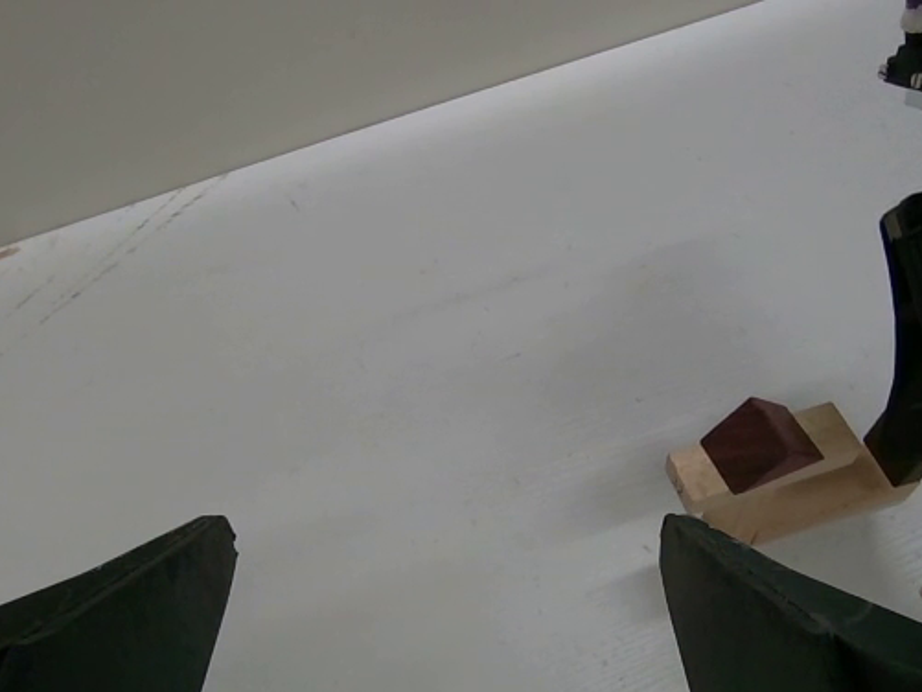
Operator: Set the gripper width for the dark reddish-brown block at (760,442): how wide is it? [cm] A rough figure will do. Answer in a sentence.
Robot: Measured across, the dark reddish-brown block at (760,442) comes to 4 centimetres.
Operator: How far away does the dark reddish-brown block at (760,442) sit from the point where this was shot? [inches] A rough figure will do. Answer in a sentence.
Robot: Along the camera's viewing axis, the dark reddish-brown block at (760,442) is 11 inches out.
